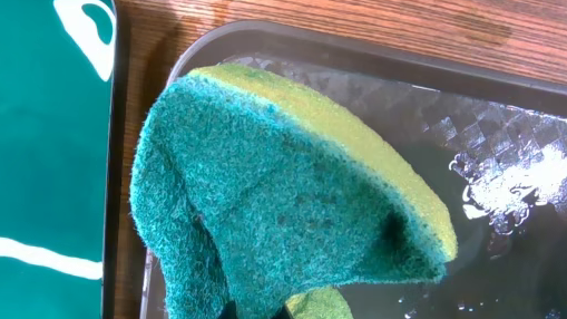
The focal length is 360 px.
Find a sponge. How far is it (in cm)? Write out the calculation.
Pixel: (285, 208)
Edge pixels: (204, 68), (295, 294)
Size in the image = sqrt((295 - 204)^2 + (294 - 68)^2) = 244 px
Actual size ≈ 5.3 cm
Distance = focal length * actual size / size in the image = 360 * 5.3 / 244 = 7.8 cm
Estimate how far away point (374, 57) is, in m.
0.188
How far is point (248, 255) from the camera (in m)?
0.080
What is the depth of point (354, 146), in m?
0.074
